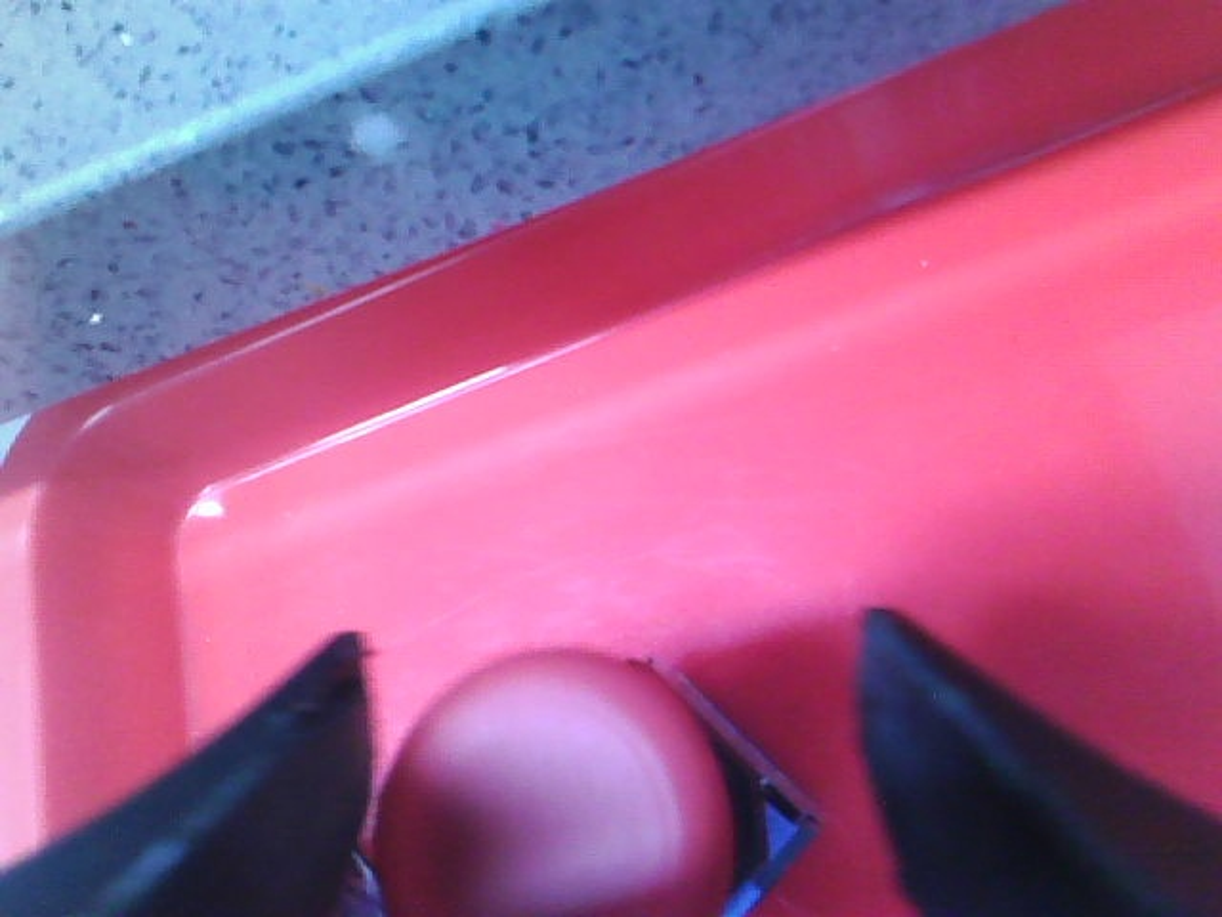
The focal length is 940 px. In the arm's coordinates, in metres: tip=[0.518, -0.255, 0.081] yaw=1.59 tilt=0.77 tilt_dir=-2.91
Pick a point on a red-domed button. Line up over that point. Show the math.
Red-domed button: at (552, 795)
Where the gripper would land: (629, 694)
Offset right in the image ≈ -0.003 m
Offset up in the image ≈ -0.012 m
Image right, in the arm's axes = (cos(yaw), sin(yaw)) = (cos(1.59), sin(1.59)) = (-0.019, 1.000)
Image up, in the arm's axes = (-sin(yaw), cos(yaw)) = (-1.000, -0.019)
Move = offset right · image right + offset up · image up = -0.003 · (-0.019, 1.000) + (-0.012) · (-1.000, -0.019) = (0.012, -0.003) m
Target = tip + move = (0.518, -0.255) + (0.012, -0.003) = (0.530, -0.258) m
Distance to move = √(0.012² + (-0.003)²) = 0.012 m
Lined up before moving (within 0.02 m)? 0.012 < 0.02, so yes
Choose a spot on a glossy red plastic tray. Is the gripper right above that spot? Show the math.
Glossy red plastic tray: at (669, 383)
Where the gripper would land: (629, 694)
Offset right in the image ≈ -0.001 m
Offset up in the image ≈ 0.067 m
Image right, in the arm's axes = (cos(yaw), sin(yaw)) = (cos(1.59), sin(1.59)) = (-0.019, 1.000)
Image up, in the arm's axes = (-sin(yaw), cos(yaw)) = (-1.000, -0.019)
Move = offset right · image right + offset up · image up = -0.001 · (-0.019, 1.000) + 0.067 · (-1.000, -0.019) = (-0.067, -0.002) m
Target = tip + move = (0.518, -0.255) + (-0.067, -0.002) = (0.451, -0.257) m
Distance to move = √((-0.067)² + (-0.002)²) = 0.067 m
Lined up (within 0.02 m)? 0.067 ≥ 0.02, so no
